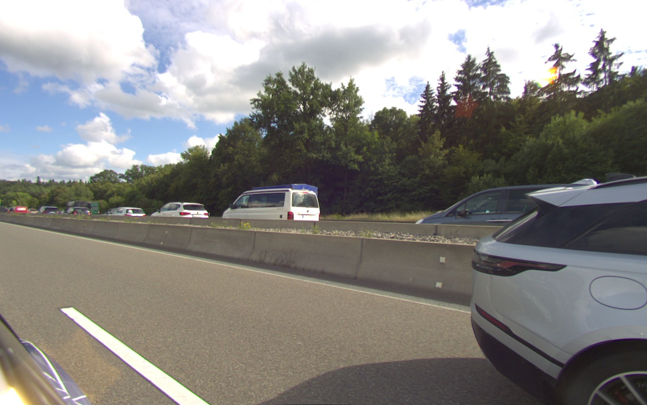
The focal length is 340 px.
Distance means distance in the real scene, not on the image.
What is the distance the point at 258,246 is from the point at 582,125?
137ft

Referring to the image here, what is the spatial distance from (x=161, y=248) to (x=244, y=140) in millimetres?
61588

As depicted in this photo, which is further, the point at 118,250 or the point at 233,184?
the point at 233,184

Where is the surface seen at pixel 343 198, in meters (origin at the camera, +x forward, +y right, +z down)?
(3.22, 0.24, -0.03)

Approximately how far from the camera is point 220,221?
12.5 meters

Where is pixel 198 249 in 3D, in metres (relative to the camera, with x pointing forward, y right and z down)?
(10.75, -3.84, 1.49)

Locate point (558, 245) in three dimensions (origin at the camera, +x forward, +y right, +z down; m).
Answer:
(1.99, 1.43, 0.26)

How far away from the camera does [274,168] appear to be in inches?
2252

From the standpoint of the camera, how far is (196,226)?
42.3 ft

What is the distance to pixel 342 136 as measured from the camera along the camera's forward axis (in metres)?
54.3

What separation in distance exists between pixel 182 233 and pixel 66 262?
11.0 ft

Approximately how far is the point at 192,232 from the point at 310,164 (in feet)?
147

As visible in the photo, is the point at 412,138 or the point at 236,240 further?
the point at 412,138

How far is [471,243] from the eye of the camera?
2246 millimetres

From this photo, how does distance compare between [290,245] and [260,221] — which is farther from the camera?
[260,221]

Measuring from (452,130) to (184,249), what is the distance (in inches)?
2169

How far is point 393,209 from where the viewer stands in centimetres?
4609

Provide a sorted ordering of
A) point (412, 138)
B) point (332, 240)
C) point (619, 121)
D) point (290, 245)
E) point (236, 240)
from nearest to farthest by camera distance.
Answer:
point (332, 240) → point (290, 245) → point (236, 240) → point (619, 121) → point (412, 138)

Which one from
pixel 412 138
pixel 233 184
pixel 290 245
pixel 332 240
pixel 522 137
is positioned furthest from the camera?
pixel 233 184

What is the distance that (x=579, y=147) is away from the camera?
33270 millimetres

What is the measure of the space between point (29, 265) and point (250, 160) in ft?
214

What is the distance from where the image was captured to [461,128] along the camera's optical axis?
57.4 metres

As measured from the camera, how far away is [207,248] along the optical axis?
34.2ft
